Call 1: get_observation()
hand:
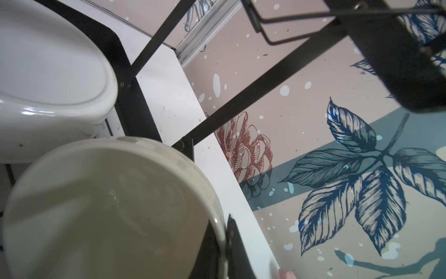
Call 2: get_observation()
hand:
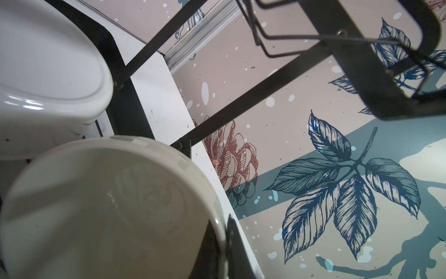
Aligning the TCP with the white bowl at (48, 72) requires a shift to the left.
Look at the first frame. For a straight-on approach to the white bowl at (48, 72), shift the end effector 112 mm left and 77 mm up.
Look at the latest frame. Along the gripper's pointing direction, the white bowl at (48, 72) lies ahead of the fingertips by 44 mm.
